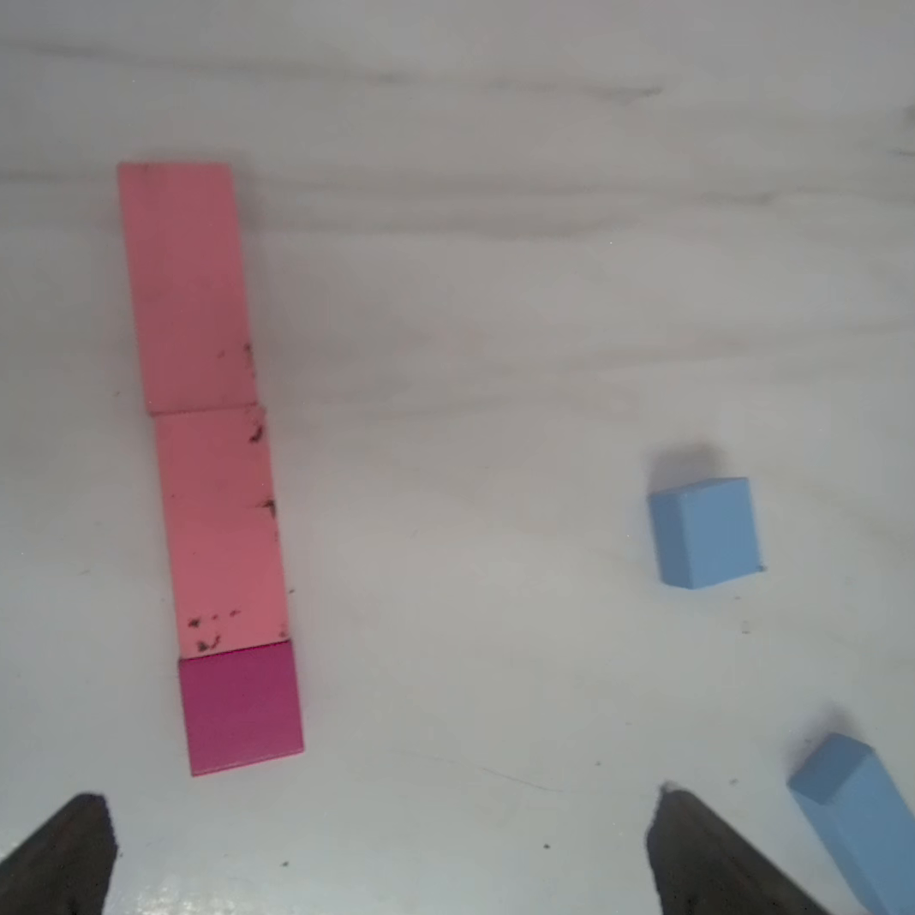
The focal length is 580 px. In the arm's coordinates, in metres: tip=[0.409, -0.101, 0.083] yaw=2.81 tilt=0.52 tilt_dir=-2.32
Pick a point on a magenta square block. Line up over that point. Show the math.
Magenta square block: at (242, 708)
Spot straight below the gripper: (325, 682)
Gap right in the picture ~ -0.024 m
Gap up in the picture ~ -0.001 m
Picture right, in the arm's axes = (cos(yaw), sin(yaw)) = (cos(2.81), sin(2.81)) = (-0.946, 0.326)
Picture up, in the arm's axes = (-sin(yaw), cos(yaw)) = (-0.326, -0.946)
Move = gap right * picture right + gap up * picture up = -0.024 * (-0.946, 0.326) + (-0.001) * (-0.326, -0.946) = (0.023, -0.007) m
New position = tip + move = (0.409, -0.101) + (0.023, -0.007) = (0.432, -0.108) m
Length of the move = sqrt(0.023**2 + (-0.007)**2) = 0.024 m
Lined up already (within 0.02 m)? 0.024 >= 0.02, so no
